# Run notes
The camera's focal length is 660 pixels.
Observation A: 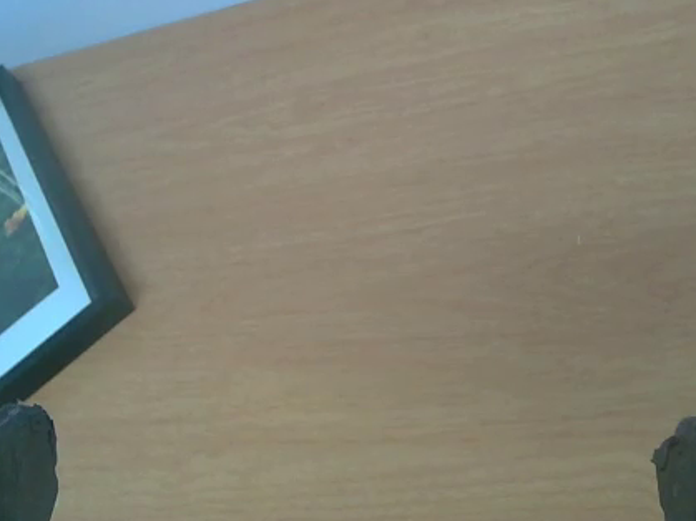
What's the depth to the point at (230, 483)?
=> About 400 mm.
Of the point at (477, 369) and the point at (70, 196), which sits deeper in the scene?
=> The point at (70, 196).
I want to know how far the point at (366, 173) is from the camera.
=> About 484 mm.
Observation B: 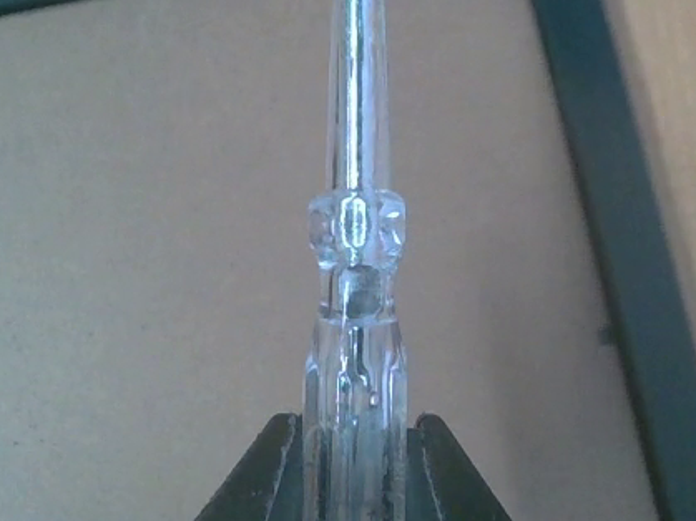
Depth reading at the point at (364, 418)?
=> About 86 mm.
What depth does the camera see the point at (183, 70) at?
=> About 168 mm.
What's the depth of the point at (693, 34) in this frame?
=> About 193 mm.
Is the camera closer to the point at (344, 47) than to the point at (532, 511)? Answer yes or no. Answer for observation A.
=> No.
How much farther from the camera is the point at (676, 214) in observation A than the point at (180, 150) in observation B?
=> 207 mm.
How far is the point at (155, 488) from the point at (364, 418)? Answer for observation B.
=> About 105 mm.
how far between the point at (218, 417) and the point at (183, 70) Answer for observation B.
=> About 90 mm.
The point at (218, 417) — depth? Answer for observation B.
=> About 170 mm.
